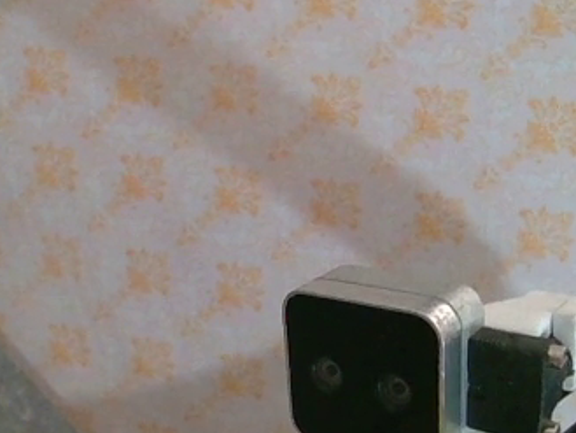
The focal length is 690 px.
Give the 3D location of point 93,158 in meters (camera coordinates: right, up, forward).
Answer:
(-0.194, 0.057, 0.675)

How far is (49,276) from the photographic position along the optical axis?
27.52 inches

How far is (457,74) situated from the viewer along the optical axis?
62.6cm

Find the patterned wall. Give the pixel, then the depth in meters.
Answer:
(272, 60), 0.642 meters

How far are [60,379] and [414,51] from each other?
0.48 meters

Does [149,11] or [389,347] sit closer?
[389,347]

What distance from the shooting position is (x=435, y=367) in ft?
0.49

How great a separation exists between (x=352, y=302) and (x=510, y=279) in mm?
523

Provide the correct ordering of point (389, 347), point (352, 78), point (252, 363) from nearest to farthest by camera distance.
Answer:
point (389, 347) < point (352, 78) < point (252, 363)

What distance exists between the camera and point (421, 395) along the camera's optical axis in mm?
152

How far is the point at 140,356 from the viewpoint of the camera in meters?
0.70

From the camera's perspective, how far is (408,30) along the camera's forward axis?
0.63m

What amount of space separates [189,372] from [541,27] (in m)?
0.45

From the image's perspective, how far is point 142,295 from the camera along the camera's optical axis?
0.69 m

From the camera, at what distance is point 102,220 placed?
683mm

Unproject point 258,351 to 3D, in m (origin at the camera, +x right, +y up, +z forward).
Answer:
(-0.030, -0.135, 0.683)

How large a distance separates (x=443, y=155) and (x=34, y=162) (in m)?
0.40

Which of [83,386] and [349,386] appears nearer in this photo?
[349,386]
